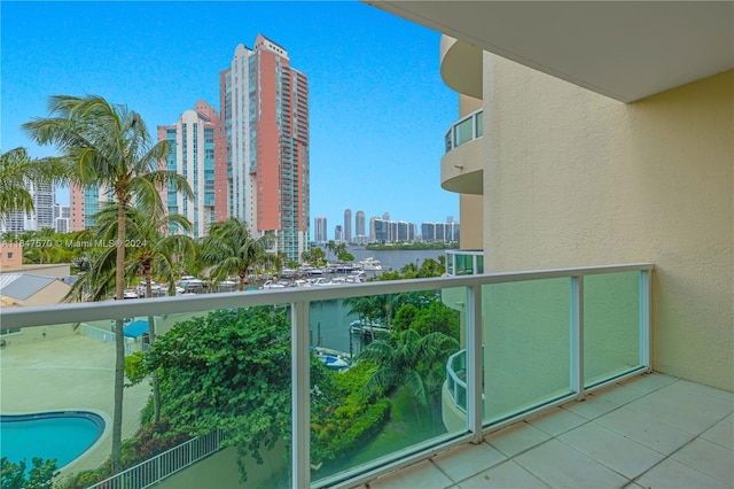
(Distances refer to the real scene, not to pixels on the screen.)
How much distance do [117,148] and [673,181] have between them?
1455cm

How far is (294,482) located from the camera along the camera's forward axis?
1576 mm

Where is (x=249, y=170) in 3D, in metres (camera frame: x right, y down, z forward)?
(-9.39, -5.91, 26.88)

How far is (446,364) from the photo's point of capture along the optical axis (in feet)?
6.76

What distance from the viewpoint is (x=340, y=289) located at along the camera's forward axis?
1.68 m

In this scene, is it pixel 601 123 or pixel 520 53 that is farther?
pixel 601 123

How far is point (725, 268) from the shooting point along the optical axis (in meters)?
2.73

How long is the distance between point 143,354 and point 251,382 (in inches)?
17.5

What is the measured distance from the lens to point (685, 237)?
2947 mm

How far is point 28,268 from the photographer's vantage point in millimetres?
14094

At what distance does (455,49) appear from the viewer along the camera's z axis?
239 inches

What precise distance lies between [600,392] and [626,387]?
0.30 m

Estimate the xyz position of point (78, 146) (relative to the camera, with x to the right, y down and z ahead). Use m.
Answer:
(-9.66, -3.28, 11.27)

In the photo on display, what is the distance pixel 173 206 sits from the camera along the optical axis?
53.9 ft

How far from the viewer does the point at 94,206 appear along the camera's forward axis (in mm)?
12969

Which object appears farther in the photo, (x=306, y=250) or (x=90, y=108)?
(x=306, y=250)

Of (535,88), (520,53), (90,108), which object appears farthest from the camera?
(90,108)

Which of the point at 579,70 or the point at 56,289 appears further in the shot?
the point at 56,289

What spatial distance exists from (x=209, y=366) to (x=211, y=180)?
2700 centimetres

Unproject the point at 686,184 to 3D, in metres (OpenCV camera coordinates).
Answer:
(2.77, -0.52, 2.92)

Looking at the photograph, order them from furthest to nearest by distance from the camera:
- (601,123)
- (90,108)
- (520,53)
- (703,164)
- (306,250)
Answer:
(306,250) > (90,108) > (601,123) > (703,164) > (520,53)

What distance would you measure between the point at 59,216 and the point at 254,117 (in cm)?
1819

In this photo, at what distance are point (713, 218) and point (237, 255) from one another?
59.3 ft
